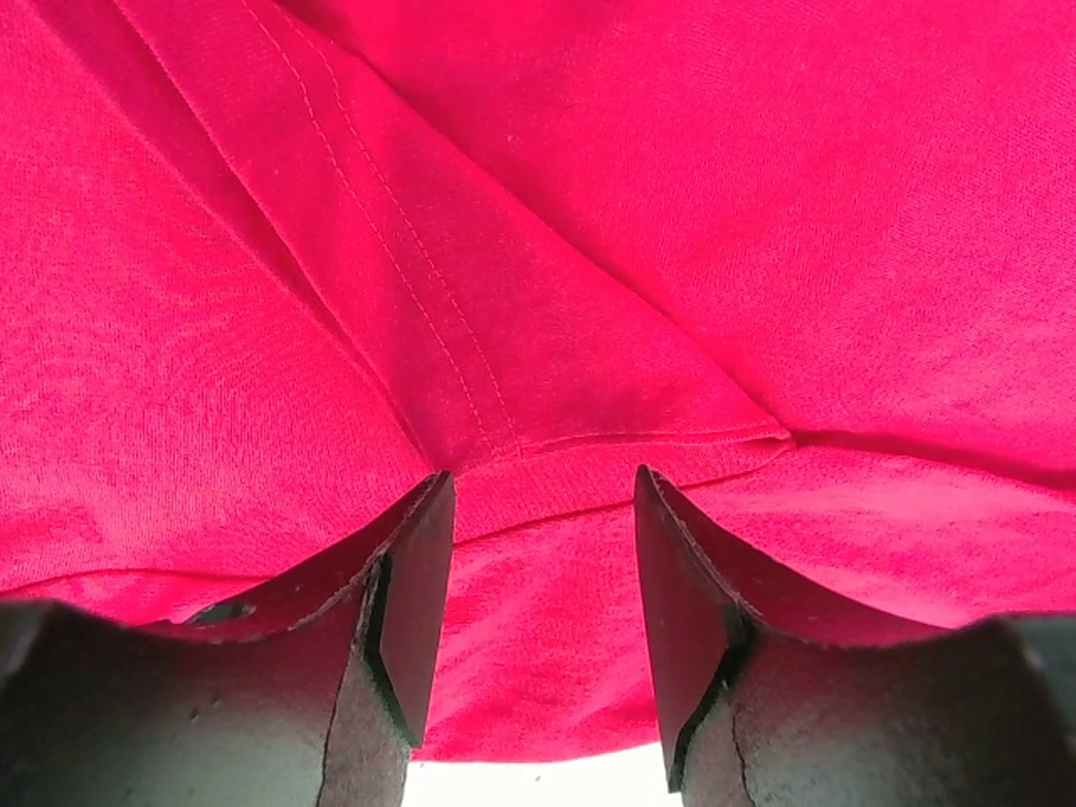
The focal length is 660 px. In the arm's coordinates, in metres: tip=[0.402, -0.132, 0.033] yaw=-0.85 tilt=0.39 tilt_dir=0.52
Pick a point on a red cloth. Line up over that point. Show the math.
Red cloth: at (333, 251)
Going straight down, the gripper lands at: (536, 456)
Error right in the picture: about -0.040 m
Error up in the picture: about 0.053 m
Picture right, in the arm's axes = (cos(yaw), sin(yaw)) = (cos(-0.85), sin(-0.85)) = (0.660, -0.751)
Picture up, in the arm's axes = (-sin(yaw), cos(yaw)) = (0.751, 0.660)
Move = error right * picture right + error up * picture up = -0.040 * (0.660, -0.751) + 0.053 * (0.751, 0.660) = (0.013, 0.065) m
Goal = tip + move = (0.402, -0.132) + (0.013, 0.065) = (0.415, -0.067) m
Distance to move = sqrt(0.013^2 + 0.065^2) = 0.066 m
Lined up already (within 0.02 m)? 0.066 >= 0.02, so no
